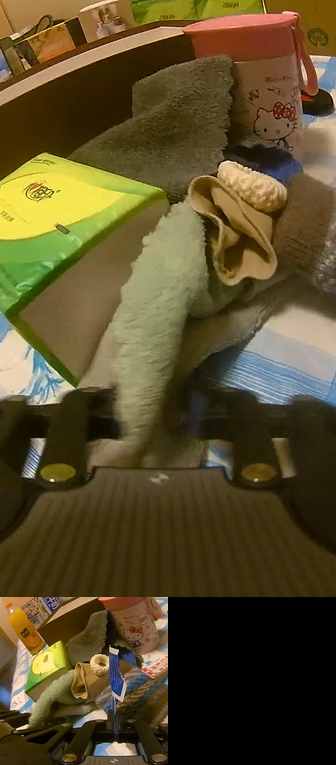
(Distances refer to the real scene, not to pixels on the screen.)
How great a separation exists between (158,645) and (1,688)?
265.2 centimetres

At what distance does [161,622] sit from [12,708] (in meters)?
0.502

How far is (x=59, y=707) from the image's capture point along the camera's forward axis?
263mm

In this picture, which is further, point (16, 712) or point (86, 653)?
point (86, 653)

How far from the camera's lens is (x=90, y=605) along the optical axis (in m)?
0.363

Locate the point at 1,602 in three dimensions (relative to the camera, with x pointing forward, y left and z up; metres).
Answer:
(1.487, 1.062, 0.920)

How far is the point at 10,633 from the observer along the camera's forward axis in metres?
1.715

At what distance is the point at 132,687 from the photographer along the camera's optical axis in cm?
21.3

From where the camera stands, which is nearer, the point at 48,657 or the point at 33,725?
the point at 33,725

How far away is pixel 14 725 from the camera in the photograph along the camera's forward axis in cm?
22.6

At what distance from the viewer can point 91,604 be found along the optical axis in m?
0.359

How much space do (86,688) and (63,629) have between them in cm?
25.2

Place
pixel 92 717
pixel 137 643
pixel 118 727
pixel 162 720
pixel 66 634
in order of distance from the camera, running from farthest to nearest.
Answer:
pixel 66 634 → pixel 137 643 → pixel 92 717 → pixel 162 720 → pixel 118 727

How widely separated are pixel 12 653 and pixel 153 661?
3055 mm

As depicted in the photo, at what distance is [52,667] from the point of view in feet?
0.931

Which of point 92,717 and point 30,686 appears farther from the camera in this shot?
point 30,686

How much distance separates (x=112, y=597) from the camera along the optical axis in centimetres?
23.6

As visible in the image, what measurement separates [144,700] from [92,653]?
5.73 inches

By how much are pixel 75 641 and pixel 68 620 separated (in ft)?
0.375

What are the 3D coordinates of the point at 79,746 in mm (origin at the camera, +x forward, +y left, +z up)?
(68, 3, -31)

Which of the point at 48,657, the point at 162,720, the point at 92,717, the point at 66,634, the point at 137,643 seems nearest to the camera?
the point at 162,720

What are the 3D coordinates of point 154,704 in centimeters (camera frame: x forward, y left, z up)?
(18.2, -9.1, -3.1)

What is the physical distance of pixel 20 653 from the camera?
859 millimetres
